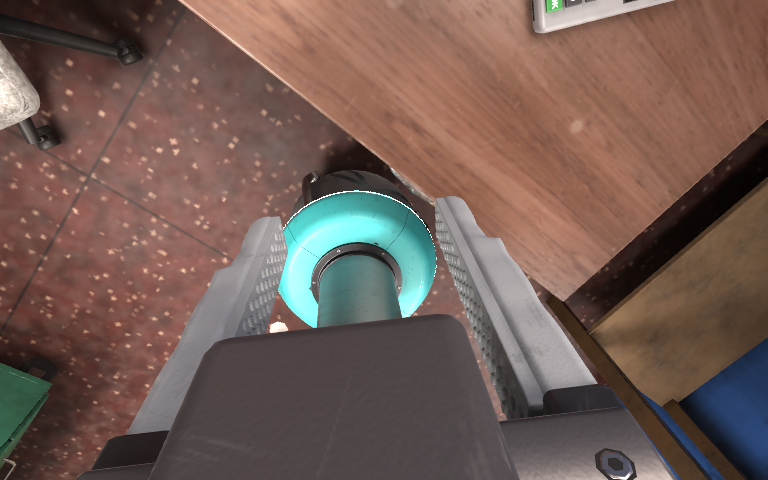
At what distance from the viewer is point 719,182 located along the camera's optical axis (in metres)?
1.327

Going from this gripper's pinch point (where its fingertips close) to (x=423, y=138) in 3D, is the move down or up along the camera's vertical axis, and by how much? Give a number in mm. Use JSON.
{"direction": "up", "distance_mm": 100}

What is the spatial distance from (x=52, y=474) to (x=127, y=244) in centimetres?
109.6

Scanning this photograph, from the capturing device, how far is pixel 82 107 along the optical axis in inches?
41.60

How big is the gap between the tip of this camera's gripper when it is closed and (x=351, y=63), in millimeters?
282

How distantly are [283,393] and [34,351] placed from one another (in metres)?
1.764

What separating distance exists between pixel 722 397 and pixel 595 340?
535mm

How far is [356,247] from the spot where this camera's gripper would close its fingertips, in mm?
682

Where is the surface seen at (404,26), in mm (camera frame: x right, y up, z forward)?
(19, 197, 389)

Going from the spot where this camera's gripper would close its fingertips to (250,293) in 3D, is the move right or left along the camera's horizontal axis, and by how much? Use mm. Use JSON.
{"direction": "left", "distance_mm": 28}

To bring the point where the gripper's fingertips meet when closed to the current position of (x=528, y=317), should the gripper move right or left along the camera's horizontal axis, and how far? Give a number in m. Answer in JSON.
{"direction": "right", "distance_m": 0.043}

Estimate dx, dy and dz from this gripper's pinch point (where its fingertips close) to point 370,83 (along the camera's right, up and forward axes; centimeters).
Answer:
(-0.4, 14.6, 24.0)

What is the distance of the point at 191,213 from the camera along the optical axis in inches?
47.48

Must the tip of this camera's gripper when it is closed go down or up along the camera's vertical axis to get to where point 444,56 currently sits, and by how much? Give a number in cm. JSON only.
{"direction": "up", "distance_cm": 17.0}

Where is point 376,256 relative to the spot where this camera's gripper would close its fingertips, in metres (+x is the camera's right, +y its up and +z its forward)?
(-0.006, -0.039, 0.683)

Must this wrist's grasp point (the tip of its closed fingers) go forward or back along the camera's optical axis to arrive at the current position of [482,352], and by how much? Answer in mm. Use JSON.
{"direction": "back", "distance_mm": 61}

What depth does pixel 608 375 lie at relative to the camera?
3.733ft

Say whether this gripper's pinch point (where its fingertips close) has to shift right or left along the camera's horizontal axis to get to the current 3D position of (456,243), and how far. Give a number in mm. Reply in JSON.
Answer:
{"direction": "right", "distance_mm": 32}

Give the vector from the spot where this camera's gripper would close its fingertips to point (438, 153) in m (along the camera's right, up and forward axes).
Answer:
(0.067, 0.086, 0.277)

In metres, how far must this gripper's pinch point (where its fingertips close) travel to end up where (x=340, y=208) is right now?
0.679
